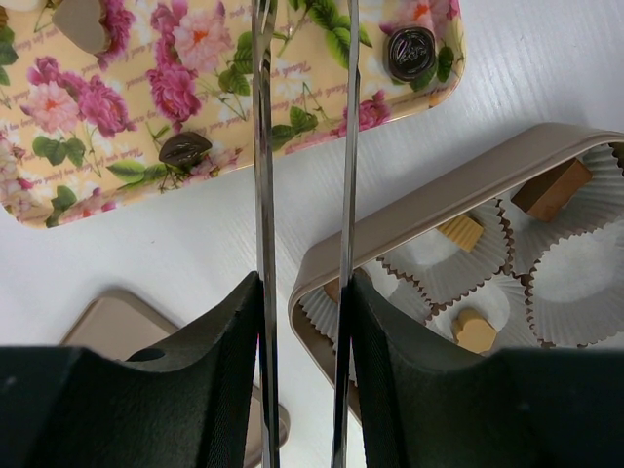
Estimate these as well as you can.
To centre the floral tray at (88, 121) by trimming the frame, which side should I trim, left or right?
right
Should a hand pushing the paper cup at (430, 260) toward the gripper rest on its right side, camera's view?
yes
